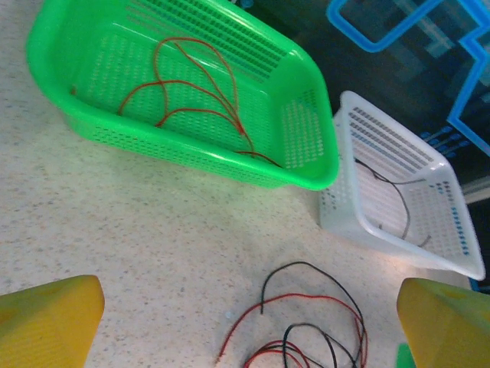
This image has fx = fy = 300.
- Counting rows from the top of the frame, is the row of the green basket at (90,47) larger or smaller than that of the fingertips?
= smaller
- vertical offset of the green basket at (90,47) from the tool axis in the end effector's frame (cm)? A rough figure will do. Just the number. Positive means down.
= -6
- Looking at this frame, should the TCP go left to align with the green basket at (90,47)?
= yes
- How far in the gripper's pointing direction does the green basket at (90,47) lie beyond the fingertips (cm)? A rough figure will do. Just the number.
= 34
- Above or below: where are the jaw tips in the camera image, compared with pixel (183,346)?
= above
